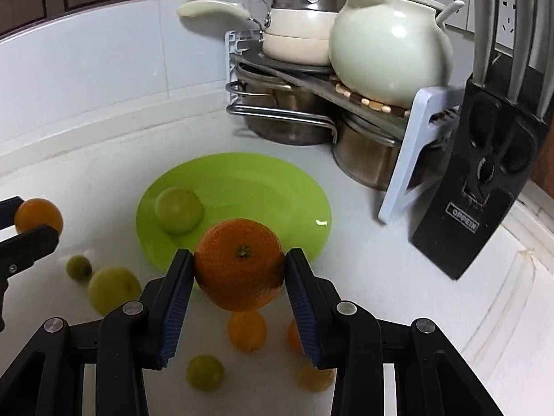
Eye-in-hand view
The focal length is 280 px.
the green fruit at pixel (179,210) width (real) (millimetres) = 52
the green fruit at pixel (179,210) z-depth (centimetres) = 27.7
